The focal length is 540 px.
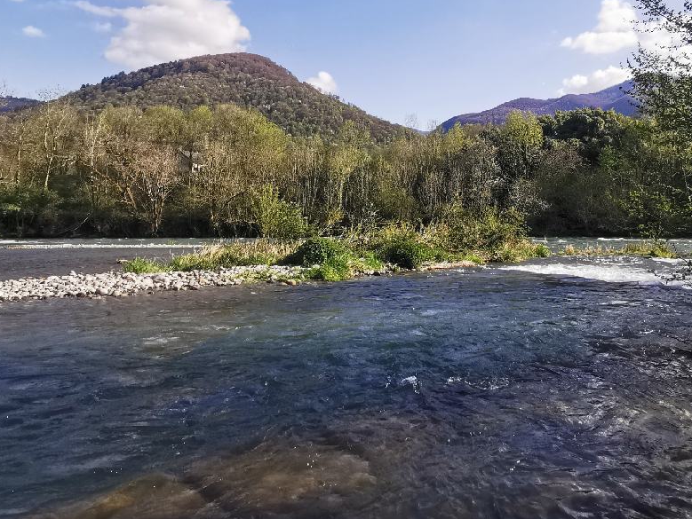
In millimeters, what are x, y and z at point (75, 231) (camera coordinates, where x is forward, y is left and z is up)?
(42882, 18788, 2486)

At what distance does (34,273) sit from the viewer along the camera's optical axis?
21.3 m

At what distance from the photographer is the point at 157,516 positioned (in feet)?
16.4

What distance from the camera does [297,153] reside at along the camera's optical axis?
46621 mm

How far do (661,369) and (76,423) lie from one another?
25.9 ft

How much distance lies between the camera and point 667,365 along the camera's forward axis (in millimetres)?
8090

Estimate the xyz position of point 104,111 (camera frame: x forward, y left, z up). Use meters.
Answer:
(52.13, 21.32, 13.85)

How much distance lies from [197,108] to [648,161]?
167 feet

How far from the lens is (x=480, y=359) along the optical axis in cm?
915

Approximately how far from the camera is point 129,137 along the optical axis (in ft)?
159

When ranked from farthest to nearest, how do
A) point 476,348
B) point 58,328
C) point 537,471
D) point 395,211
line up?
1. point 395,211
2. point 58,328
3. point 476,348
4. point 537,471

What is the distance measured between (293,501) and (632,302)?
11.6m

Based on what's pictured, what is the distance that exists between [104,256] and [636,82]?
24645 mm

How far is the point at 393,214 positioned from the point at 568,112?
104 ft

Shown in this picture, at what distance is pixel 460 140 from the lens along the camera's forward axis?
48.4 m

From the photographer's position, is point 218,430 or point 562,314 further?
point 562,314

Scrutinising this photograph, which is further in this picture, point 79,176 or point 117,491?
point 79,176

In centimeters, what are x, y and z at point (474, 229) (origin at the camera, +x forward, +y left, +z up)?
(2586, -643, 152)

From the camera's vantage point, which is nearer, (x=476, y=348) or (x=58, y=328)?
(x=476, y=348)

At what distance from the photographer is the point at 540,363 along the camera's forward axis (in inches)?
345

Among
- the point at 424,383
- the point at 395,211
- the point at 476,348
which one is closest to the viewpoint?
the point at 424,383

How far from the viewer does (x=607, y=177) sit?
40.0m

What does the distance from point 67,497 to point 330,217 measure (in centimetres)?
2448
